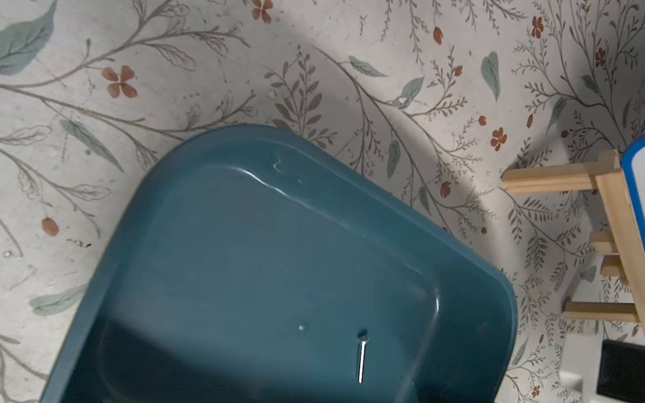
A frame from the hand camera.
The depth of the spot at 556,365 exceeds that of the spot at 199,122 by 20.3 centimeters.
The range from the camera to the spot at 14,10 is 16.9 centimeters.
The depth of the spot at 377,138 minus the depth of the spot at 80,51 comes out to 7.2 centimeters.
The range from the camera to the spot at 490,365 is 25.5 centimeters.
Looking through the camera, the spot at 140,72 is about 19.1 centimeters away.
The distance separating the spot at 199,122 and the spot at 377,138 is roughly 10.8 centimeters.
